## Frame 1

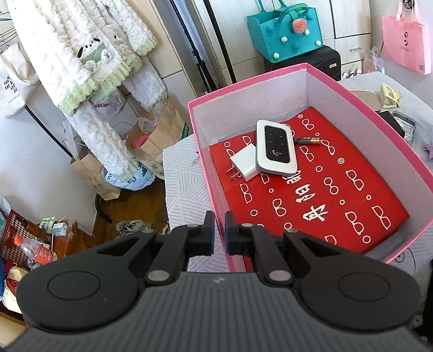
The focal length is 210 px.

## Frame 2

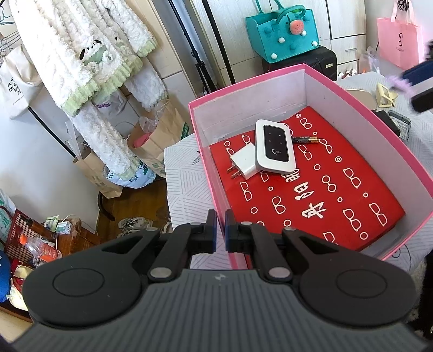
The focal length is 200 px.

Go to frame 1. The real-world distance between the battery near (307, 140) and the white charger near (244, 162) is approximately 10 centimetres.
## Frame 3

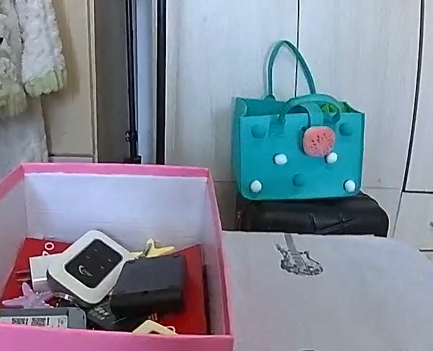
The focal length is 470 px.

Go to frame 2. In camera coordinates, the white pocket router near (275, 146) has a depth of 29 centimetres.
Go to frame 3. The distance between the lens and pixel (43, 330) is 21 centimetres.
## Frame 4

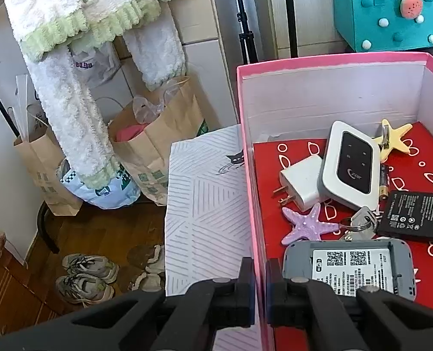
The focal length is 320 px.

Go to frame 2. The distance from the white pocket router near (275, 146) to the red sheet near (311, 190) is 8 centimetres.
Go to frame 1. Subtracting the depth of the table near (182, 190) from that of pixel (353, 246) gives -15 centimetres.
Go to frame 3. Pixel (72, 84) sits 121 centimetres from the camera.
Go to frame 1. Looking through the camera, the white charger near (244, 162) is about 29 centimetres away.
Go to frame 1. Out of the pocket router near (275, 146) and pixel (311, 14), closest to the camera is the pocket router near (275, 146).
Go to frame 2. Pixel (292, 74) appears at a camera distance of 28 centimetres.
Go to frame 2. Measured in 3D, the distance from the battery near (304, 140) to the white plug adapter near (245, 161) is 10 centimetres.
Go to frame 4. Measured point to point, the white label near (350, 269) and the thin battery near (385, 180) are 10 centimetres apart.
